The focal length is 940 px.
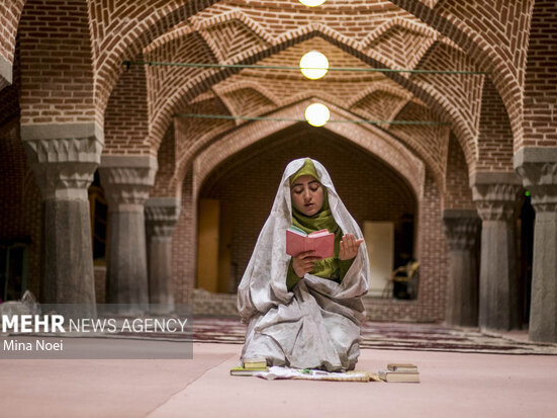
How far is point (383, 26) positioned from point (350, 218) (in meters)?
10.0

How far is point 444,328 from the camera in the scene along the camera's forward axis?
54.8 feet

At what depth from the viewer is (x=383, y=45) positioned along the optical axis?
1531 cm

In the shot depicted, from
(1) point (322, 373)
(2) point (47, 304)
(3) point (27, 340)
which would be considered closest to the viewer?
(1) point (322, 373)

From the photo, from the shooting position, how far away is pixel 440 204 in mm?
20518

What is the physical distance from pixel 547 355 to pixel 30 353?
4.58 m

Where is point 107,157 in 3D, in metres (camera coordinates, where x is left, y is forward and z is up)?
(2.75, 15.11, 0.83)

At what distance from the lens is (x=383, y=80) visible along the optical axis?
59.3ft

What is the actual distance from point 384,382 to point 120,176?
10628mm

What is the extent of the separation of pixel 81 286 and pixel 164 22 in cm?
342

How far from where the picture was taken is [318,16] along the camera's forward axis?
15466 mm

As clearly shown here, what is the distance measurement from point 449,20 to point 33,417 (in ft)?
29.5

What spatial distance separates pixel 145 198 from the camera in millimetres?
15618

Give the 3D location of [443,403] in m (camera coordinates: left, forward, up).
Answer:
(-0.77, 4.37, -0.90)

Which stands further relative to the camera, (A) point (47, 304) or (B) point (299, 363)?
(A) point (47, 304)

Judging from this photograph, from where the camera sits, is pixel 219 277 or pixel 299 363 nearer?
pixel 299 363

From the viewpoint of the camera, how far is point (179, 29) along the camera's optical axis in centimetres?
1425

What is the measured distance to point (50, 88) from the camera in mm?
11401

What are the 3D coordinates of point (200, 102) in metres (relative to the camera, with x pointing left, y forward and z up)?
(1.50, 18.10, 2.05)

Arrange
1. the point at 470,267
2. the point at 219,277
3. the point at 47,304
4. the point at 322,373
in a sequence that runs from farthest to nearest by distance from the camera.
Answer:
the point at 219,277 > the point at 470,267 > the point at 47,304 > the point at 322,373

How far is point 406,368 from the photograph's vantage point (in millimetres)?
5271

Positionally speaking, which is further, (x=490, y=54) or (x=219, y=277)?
(x=219, y=277)

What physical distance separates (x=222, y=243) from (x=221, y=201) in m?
1.18
